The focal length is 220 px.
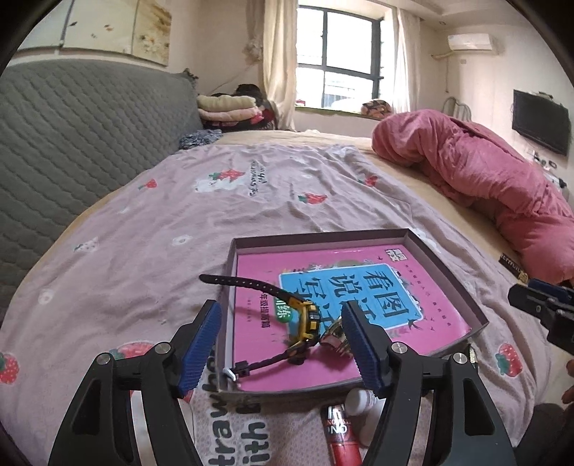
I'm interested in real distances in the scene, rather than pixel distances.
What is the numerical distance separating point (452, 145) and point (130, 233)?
3.348ft

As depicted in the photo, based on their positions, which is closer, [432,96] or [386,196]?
[386,196]

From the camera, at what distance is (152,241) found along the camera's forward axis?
1.138ft

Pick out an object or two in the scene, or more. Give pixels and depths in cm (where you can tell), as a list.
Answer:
- red tube (341, 437)
- yellow-and-black watch (307, 319): 19.0 cm

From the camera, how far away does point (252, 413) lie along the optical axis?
0.492ft

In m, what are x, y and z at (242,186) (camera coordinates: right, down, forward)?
(-0.108, -0.156, 0.558)

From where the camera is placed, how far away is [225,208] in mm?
460

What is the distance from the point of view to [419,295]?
10.10 inches

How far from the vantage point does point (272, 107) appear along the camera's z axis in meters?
2.141

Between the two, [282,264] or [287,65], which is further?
[287,65]

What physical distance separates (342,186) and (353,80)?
344.9cm

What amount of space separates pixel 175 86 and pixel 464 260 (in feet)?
5.515

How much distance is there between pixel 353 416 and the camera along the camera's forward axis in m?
0.146

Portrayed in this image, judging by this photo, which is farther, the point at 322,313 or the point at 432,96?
the point at 432,96

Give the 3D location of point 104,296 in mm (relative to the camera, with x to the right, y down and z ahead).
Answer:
(-247, 70, 226)

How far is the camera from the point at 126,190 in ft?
1.735

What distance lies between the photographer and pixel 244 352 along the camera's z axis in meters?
0.199

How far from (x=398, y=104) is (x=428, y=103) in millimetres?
518
